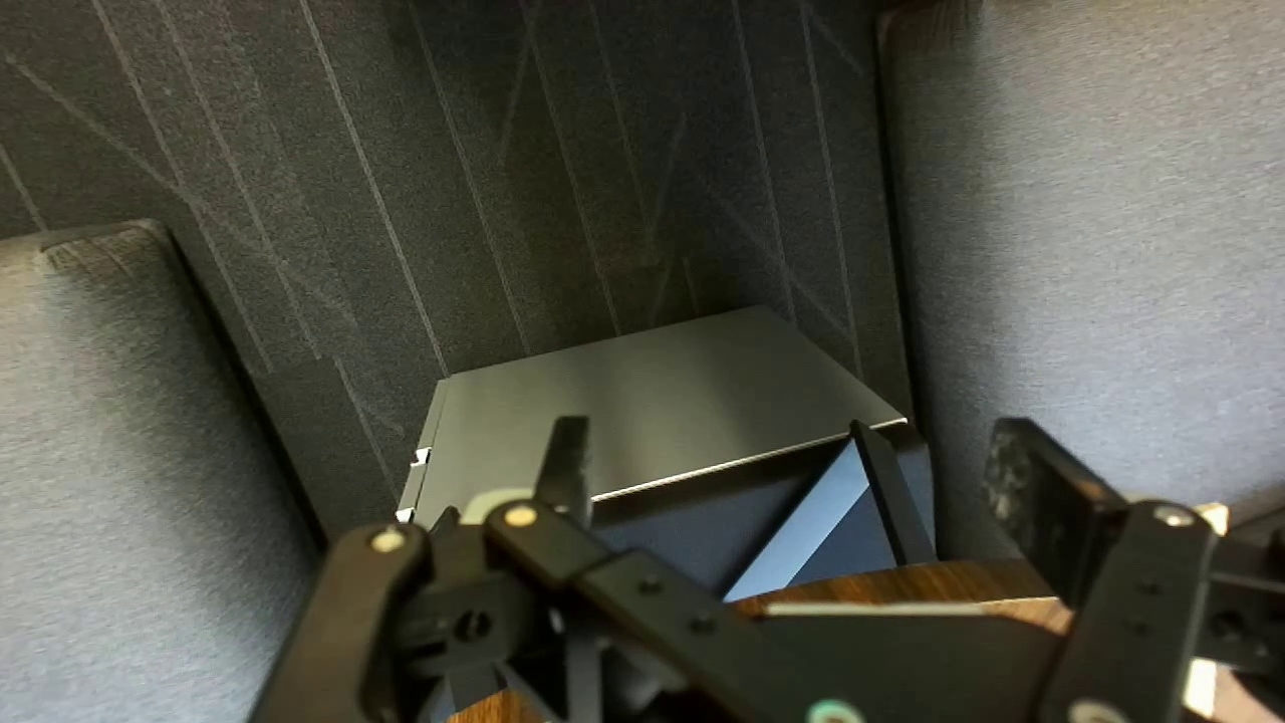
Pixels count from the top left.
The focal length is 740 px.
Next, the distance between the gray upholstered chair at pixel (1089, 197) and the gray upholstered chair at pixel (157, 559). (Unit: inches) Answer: 47.2 inches
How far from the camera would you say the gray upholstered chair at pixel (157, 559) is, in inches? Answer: 34.7 inches
